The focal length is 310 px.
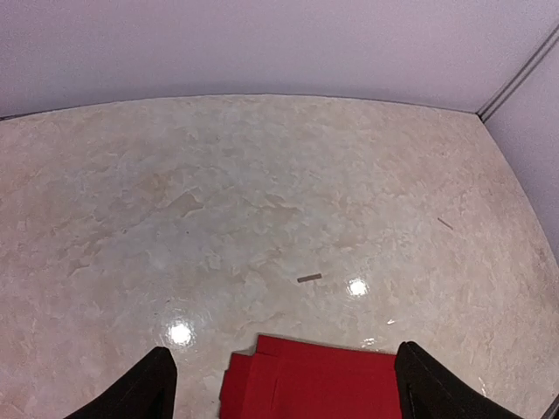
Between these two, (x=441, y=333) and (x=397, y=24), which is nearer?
(x=441, y=333)

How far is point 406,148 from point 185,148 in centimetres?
38.1

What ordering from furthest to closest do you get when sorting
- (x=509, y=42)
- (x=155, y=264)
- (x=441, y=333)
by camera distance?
(x=509, y=42)
(x=441, y=333)
(x=155, y=264)

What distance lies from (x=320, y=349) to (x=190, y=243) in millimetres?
186

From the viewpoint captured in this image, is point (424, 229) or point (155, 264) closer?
point (155, 264)

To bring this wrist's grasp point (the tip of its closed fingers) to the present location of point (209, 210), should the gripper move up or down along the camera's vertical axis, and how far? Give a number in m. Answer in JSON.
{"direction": "up", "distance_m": 0.050}

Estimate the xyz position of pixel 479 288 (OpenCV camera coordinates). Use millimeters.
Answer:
(321, 127, 418)

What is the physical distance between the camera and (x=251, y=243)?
0.357 m

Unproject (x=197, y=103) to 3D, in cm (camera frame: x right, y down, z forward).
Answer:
(-12.6, -16.2, 44.0)

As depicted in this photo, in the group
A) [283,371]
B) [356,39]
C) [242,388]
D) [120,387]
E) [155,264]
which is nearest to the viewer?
[120,387]

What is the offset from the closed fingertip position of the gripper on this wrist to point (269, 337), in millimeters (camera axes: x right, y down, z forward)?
(-13, 83, 211)

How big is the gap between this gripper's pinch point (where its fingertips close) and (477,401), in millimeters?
62

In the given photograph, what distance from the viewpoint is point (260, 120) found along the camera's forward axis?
455 mm

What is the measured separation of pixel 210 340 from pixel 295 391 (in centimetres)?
10.3

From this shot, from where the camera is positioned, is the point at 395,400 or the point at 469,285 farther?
the point at 469,285

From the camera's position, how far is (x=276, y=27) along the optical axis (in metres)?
0.393

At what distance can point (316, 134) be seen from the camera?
0.473 metres

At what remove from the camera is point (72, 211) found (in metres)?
0.310

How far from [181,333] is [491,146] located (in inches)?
31.23

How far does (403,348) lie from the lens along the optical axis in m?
0.090

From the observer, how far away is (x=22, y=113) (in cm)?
34.8

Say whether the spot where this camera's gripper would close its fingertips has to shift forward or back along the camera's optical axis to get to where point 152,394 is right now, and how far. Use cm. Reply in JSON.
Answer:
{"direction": "back", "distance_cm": 1.9}

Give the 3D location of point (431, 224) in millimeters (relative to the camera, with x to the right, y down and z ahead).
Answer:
(239, 23, 450)

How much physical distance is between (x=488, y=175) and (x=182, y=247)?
636 millimetres

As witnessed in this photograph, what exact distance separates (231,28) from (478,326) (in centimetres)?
56.9

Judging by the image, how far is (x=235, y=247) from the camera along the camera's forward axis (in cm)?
34.9

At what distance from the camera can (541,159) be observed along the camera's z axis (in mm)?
604
